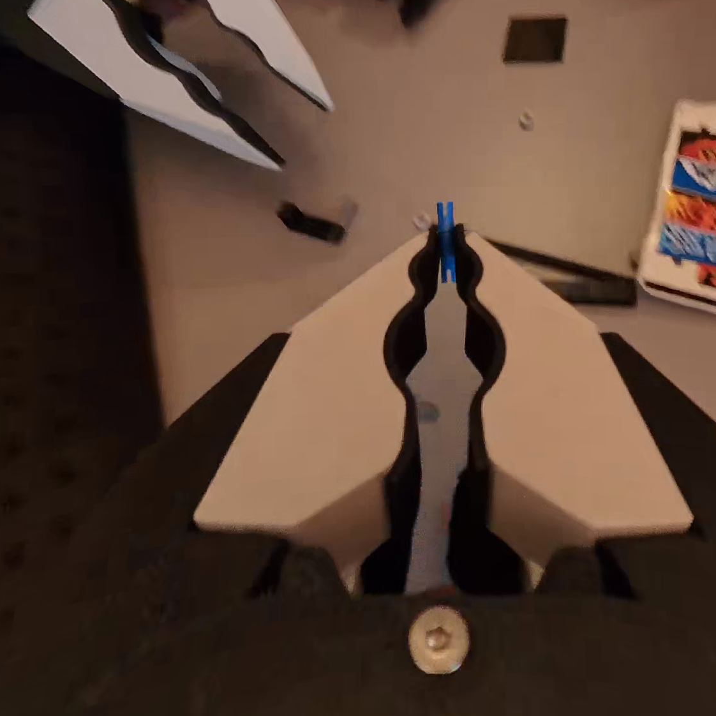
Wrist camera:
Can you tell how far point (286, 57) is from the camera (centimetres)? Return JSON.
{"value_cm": 19.7}
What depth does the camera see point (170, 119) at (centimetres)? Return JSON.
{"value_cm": 21.6}
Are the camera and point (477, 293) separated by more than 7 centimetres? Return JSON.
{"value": true}
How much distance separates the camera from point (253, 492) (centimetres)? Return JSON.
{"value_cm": 7.3}
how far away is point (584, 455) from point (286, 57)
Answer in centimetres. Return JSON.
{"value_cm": 19.4}
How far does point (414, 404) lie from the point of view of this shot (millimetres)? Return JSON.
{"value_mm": 80}
